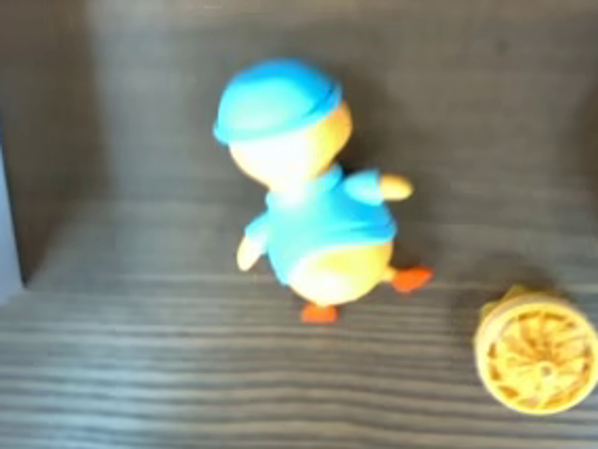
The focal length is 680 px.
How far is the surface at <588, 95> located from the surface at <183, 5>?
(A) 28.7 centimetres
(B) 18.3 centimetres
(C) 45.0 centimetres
B
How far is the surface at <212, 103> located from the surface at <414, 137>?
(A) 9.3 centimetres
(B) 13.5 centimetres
A
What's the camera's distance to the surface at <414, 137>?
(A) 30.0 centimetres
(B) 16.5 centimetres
A
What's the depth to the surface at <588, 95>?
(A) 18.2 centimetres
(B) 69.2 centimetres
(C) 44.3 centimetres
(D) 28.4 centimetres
D
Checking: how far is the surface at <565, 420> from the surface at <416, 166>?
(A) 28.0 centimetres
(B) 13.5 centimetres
B
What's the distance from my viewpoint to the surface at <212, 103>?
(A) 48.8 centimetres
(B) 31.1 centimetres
B
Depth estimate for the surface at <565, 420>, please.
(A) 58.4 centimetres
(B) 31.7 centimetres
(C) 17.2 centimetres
B
